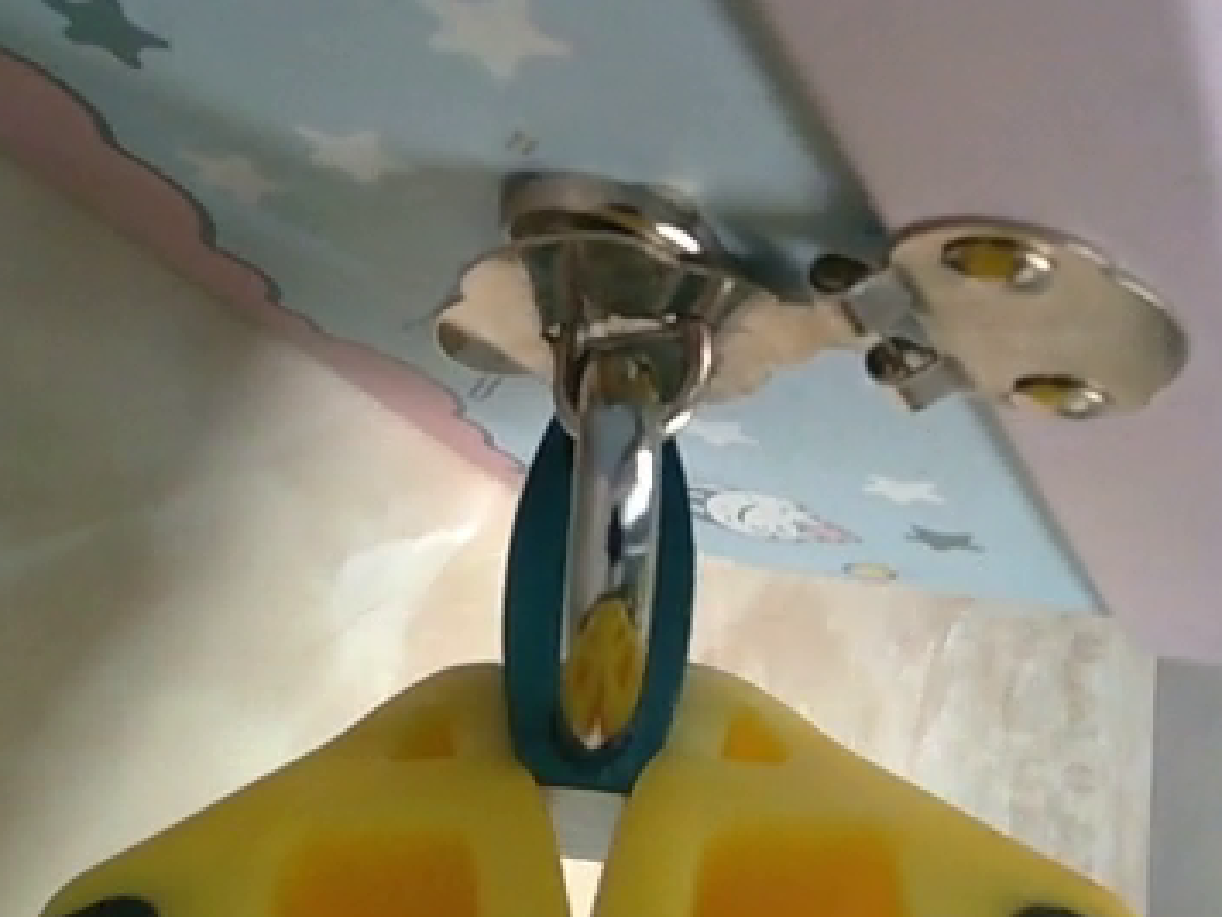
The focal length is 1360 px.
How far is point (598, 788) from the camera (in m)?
0.076
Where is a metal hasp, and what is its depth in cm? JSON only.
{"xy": [1010, 314], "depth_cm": 6.6}
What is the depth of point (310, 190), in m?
0.079
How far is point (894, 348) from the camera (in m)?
0.073
